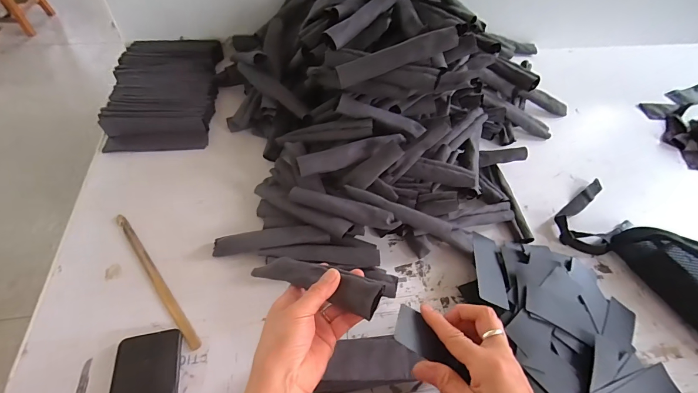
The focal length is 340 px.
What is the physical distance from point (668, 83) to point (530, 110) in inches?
18.68

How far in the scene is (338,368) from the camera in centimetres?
41.9

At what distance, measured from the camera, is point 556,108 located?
0.805m

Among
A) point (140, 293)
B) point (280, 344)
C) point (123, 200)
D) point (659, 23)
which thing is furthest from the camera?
point (659, 23)

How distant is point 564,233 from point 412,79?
380 mm

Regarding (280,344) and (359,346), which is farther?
(359,346)

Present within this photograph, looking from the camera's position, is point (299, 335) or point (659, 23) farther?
point (659, 23)

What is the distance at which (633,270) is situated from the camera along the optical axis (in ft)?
1.901

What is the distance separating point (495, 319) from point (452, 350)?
0.052 m

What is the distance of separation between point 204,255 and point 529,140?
682 millimetres

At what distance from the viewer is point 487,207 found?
597 mm

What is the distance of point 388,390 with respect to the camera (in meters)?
0.458

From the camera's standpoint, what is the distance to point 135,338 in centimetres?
46.3

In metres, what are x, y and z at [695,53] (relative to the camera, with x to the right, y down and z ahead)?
(1.002, -0.412, 0.996)

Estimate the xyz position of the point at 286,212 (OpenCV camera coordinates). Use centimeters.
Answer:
(-10.3, 2.7, 56.6)

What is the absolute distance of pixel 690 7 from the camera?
3.171 feet

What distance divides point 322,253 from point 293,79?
0.362 meters

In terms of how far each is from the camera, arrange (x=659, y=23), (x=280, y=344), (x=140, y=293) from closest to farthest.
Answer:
1. (x=280, y=344)
2. (x=140, y=293)
3. (x=659, y=23)

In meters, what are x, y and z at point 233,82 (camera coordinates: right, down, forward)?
(-0.248, -0.244, 0.738)

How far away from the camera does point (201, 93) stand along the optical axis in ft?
2.363

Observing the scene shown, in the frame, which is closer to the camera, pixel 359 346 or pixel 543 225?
pixel 359 346

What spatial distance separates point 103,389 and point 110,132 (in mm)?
456

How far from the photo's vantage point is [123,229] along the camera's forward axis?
0.562 meters
